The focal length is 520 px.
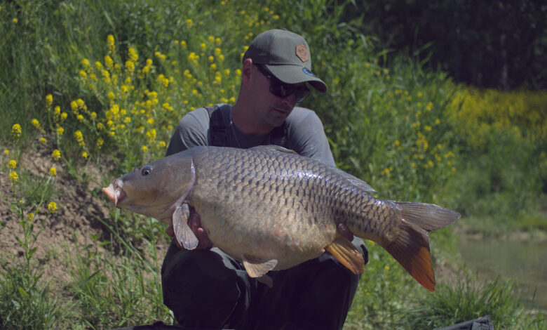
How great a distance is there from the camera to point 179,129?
230 centimetres

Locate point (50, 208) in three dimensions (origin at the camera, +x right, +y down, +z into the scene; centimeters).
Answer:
(-97, 19, 226)

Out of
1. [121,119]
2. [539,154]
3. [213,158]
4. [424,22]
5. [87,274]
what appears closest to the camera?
[213,158]

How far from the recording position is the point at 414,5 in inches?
827

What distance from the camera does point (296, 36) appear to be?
2.38 m

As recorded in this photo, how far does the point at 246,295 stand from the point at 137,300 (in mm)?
655

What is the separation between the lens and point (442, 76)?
6090 millimetres

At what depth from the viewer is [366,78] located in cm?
474

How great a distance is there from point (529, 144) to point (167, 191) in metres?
9.41

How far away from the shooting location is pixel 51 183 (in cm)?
295

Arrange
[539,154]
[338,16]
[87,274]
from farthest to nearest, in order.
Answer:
[539,154]
[338,16]
[87,274]

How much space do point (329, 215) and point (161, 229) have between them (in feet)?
4.39

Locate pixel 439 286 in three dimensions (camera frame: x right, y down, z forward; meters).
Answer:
(1.04, 0.76, 3.25)

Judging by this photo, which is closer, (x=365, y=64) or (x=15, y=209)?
(x=15, y=209)

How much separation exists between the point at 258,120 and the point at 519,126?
10567 mm

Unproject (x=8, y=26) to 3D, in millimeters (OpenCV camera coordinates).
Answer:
(-1789, -936, 3518)

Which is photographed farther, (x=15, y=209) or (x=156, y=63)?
(x=156, y=63)

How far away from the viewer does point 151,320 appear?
2.53 m

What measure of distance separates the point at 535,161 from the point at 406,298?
6.80m

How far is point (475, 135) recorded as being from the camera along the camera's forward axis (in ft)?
33.9

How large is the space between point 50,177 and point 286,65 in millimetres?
1482

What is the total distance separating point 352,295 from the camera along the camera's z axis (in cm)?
220
